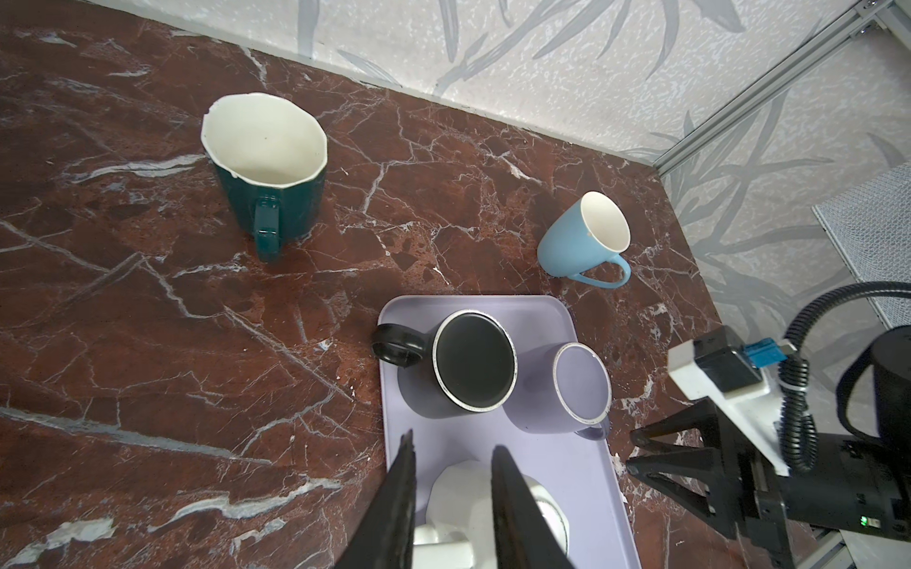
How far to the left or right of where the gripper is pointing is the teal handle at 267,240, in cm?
Left 13.7 centimeters
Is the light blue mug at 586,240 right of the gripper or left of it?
Right
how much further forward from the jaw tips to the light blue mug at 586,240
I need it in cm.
31.2 centimeters
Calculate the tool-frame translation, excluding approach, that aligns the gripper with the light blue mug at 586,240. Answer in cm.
Right 16.4 centimeters / down 4.6 centimeters
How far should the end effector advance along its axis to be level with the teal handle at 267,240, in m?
0.161 meters
